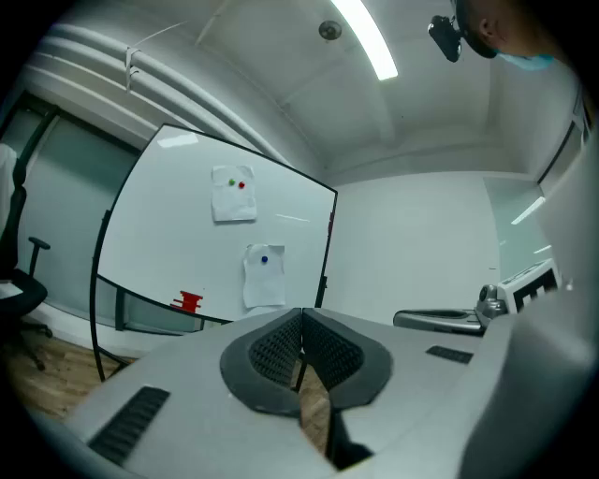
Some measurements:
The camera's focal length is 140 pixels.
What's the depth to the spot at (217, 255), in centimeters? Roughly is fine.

57 cm

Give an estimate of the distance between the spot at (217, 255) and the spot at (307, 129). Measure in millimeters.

2326 mm

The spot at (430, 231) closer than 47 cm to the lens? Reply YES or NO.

NO

